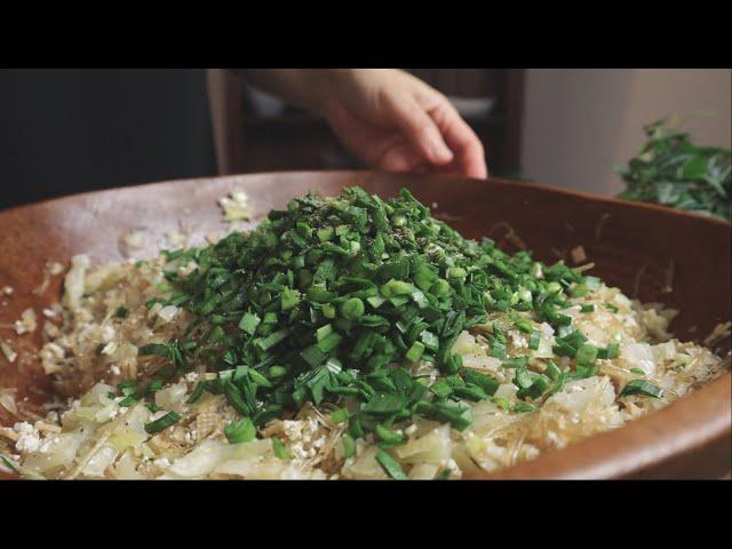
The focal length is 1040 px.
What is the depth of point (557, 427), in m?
0.468
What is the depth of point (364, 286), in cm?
50.2
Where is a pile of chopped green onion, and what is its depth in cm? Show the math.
Location: (365, 316)
Opposite edges: (150, 302), (617, 348)
Size in pixels = √((617 − 150)² + (348 − 302)²) = 469 px
True size ≈ 23.0 cm
Distance from the camera = focal length × true size ÷ size in pixels = 1040 × 23.0 ÷ 469 = 51.0 cm
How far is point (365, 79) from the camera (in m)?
0.724
